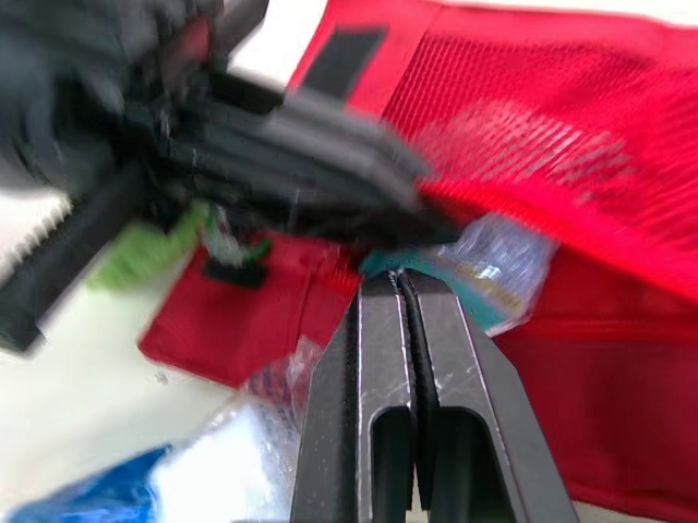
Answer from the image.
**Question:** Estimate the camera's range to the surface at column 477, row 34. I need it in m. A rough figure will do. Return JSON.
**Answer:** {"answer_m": 0.17}

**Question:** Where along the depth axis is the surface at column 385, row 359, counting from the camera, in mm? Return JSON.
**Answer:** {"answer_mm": 63}

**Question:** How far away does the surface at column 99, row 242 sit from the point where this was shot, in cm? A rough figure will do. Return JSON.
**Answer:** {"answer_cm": 9}

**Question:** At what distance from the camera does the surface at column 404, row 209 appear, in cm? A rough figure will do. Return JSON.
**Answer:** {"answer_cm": 9}

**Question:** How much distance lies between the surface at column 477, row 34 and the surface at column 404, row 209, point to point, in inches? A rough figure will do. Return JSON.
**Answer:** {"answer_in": 5}

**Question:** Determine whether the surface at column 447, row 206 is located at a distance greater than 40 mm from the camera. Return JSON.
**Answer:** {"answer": true}

